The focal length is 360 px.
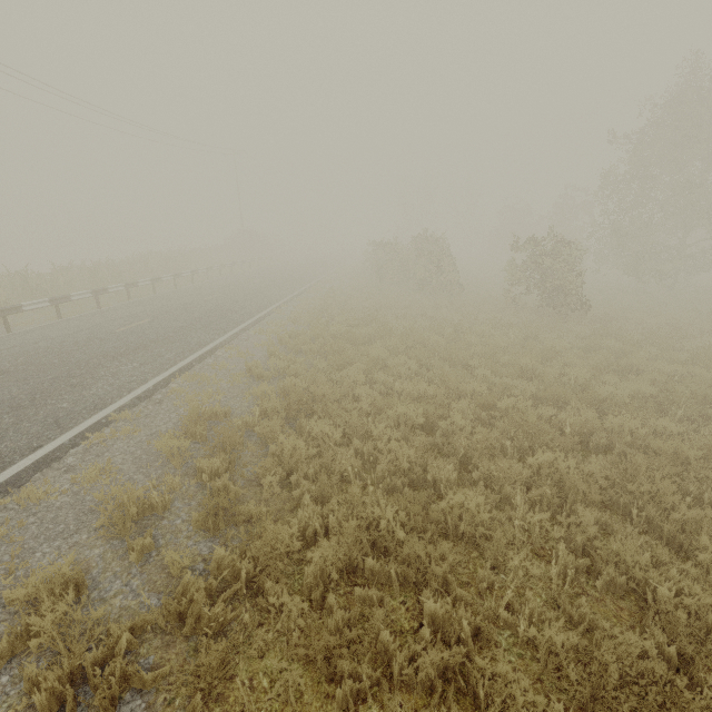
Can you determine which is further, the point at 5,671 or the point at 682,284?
the point at 682,284

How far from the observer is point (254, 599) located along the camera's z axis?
12.6 feet

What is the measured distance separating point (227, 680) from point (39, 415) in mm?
6240

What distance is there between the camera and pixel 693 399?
7.37m

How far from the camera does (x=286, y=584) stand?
13.2ft

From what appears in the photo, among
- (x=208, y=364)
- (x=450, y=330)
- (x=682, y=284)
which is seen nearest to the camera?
(x=208, y=364)

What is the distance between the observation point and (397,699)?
2.96 m

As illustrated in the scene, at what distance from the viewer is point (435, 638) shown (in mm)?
3506

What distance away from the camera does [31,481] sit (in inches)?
207

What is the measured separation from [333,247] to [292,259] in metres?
33.5

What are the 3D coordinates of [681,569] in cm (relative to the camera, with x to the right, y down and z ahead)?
(369, 241, 404)

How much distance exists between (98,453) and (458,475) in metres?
6.02

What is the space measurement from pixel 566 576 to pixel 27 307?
17.2 m

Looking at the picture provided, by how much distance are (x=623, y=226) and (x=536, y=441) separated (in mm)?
20411

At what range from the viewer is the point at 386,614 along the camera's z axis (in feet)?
11.8

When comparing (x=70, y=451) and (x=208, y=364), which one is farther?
(x=208, y=364)

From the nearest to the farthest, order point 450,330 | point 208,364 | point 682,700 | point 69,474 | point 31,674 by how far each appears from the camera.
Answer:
point 682,700
point 31,674
point 69,474
point 208,364
point 450,330

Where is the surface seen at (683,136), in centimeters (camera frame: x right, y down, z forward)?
(1503, -1008, 1633)

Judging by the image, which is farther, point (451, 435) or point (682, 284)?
point (682, 284)

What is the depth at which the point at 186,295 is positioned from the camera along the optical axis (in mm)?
18562

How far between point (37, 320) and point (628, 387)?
789 inches
